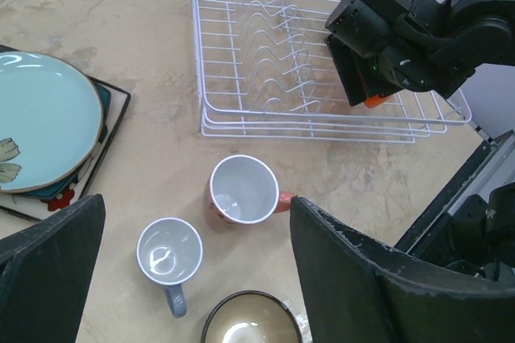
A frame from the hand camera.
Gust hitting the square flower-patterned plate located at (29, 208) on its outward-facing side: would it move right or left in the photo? Right.
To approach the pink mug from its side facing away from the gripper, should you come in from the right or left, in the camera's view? Right.
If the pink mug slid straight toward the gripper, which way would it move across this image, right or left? Left.
